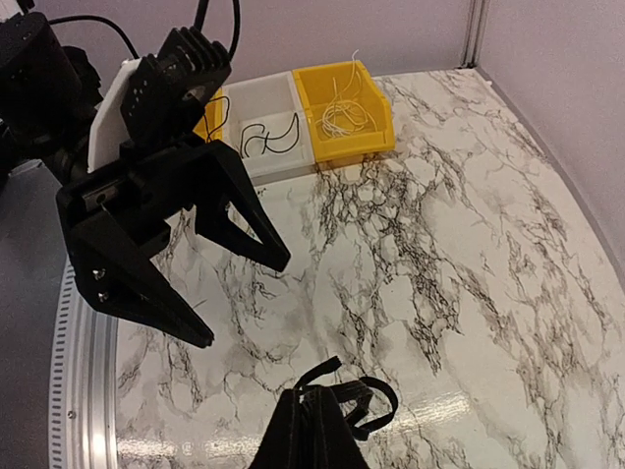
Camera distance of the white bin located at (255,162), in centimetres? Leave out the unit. 46.3
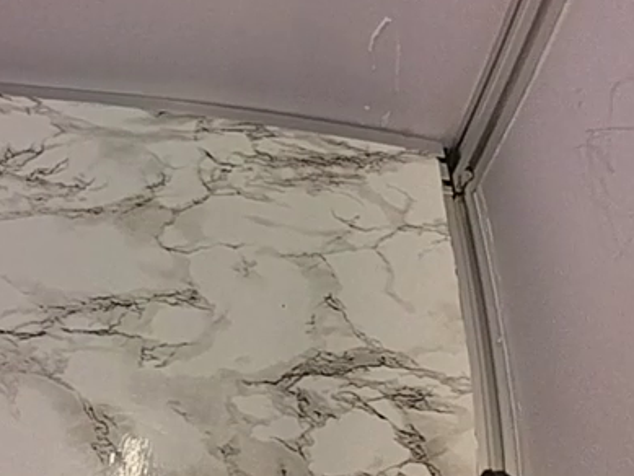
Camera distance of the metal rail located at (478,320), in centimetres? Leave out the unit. 38.2
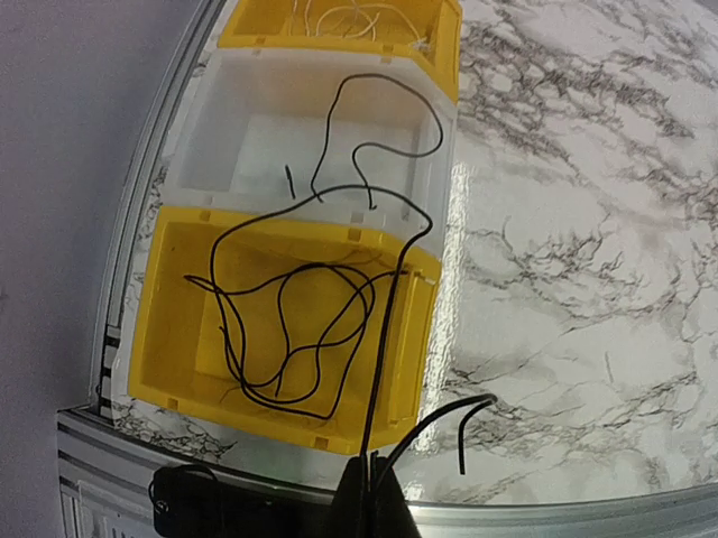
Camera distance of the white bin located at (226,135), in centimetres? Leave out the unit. 25.9
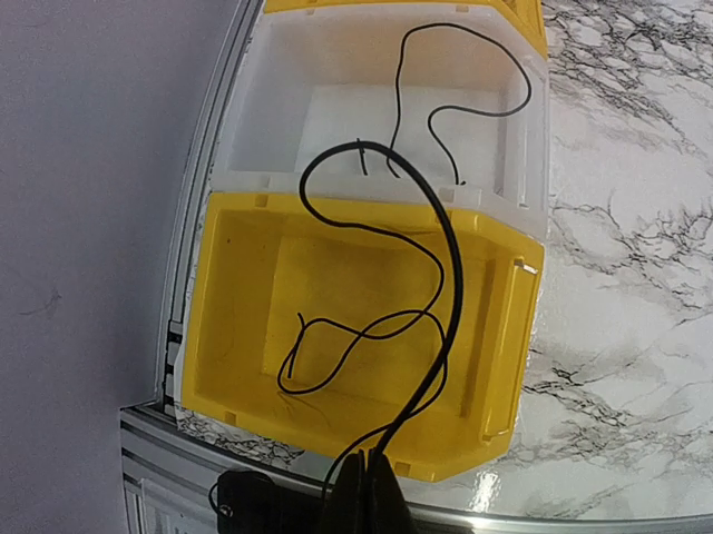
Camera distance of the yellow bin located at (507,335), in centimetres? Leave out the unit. 18.3
